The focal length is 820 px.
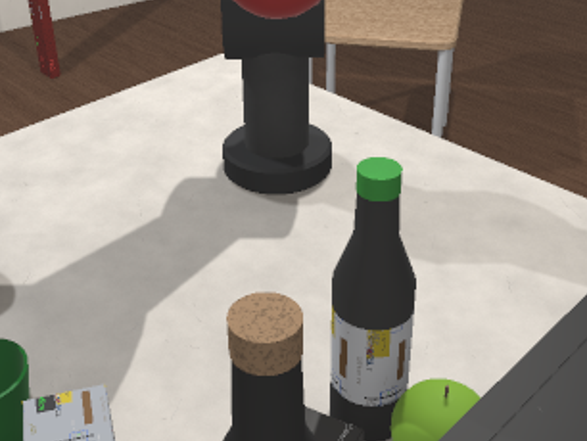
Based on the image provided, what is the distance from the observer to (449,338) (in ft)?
2.49

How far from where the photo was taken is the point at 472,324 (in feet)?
2.54

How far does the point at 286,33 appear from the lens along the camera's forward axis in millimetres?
856

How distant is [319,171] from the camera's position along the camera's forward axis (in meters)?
0.96

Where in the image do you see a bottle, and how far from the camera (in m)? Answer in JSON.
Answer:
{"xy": [373, 307], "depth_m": 0.585}

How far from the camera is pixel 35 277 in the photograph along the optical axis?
0.83m

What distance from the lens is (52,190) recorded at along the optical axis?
0.96 meters
